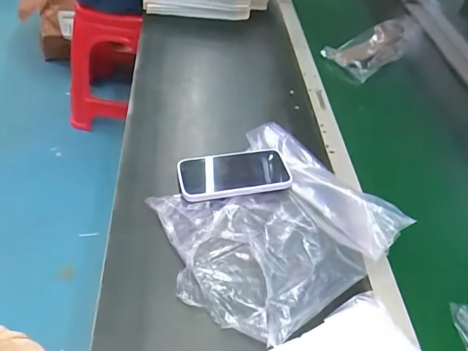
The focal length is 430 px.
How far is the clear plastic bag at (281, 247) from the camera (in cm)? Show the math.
Edges: (180, 300), (335, 176)
Actual size: about 24.3 cm
Size in pixels = sqrt((335 - 180)^2 + (300 - 176)^2) = 198 px
Depth = focal length * actual size / size in pixels = 430 * 24.3 / 198 = 52.8 cm
